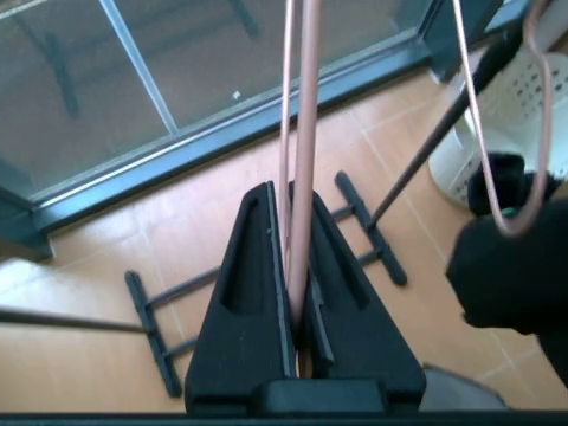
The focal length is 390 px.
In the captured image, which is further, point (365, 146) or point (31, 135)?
point (365, 146)

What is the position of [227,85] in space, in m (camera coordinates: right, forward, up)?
(-0.169, 1.139, 0.379)

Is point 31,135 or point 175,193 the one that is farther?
point 175,193

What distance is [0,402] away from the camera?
3.490 feet

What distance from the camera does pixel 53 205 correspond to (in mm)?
1219

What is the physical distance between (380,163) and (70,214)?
1.040m

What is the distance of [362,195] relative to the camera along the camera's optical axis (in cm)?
128.8

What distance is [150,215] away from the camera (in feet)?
4.134

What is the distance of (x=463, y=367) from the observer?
1116 mm

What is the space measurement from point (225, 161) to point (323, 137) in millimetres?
351

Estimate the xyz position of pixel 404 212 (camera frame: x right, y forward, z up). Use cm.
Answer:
(38.2, 127.2, 0.2)

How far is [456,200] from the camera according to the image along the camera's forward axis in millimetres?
1249

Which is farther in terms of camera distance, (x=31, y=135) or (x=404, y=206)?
(x=404, y=206)

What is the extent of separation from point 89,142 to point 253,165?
52.3 cm

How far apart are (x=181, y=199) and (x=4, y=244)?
0.532m

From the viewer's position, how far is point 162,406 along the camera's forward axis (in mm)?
1071

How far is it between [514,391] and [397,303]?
14.72 inches

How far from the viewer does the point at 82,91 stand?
2.903ft

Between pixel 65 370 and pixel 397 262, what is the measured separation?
41.14 inches

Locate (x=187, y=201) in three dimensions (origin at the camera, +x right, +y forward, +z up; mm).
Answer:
(-325, 1276, 38)

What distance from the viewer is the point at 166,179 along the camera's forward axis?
1.288 meters
